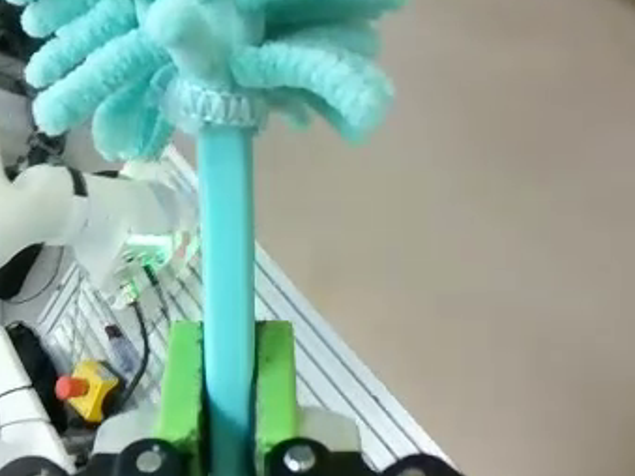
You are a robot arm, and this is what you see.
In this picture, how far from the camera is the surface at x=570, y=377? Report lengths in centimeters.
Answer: 56.9cm.
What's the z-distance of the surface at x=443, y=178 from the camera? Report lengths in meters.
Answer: 0.664m.
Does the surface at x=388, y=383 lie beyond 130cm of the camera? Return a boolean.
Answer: False
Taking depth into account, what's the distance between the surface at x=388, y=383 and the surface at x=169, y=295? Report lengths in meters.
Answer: 0.469m.
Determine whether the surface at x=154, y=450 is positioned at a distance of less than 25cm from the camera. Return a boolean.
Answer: True
